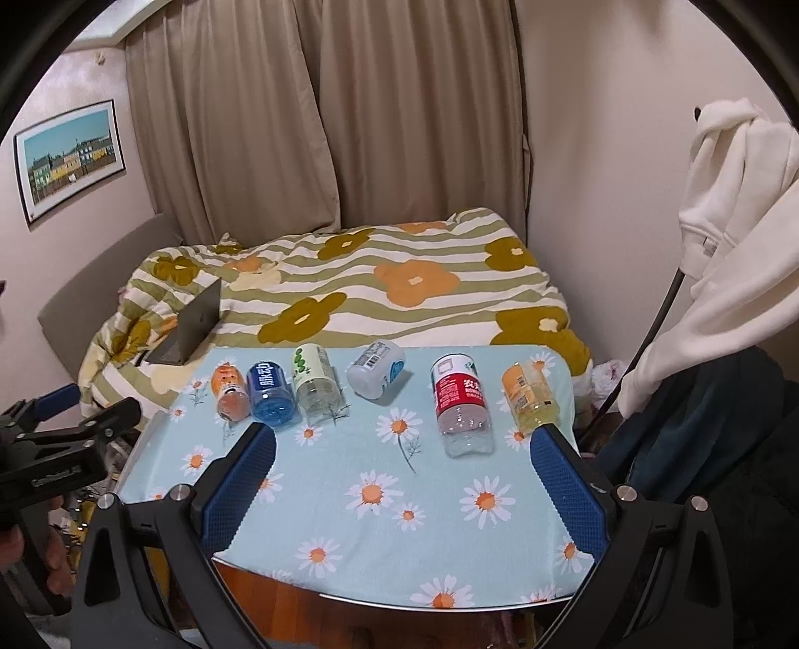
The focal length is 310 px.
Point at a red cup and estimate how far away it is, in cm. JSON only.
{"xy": [460, 400], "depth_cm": 36.0}
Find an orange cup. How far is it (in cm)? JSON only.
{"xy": [228, 392], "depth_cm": 41.1}
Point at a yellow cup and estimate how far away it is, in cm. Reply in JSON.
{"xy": [529, 396], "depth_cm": 35.6}
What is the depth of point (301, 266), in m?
1.263
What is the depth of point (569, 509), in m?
0.075
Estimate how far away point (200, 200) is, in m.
1.435
